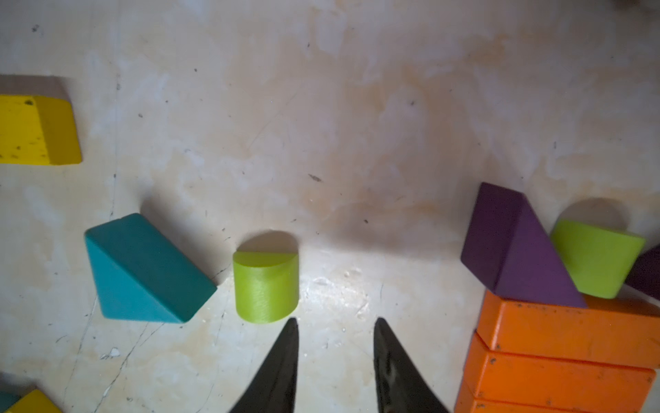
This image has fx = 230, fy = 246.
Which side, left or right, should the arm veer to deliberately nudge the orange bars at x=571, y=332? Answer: Right
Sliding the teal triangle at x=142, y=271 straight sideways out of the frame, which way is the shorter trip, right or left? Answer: Left
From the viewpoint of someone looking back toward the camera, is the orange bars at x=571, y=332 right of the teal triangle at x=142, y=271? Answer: No
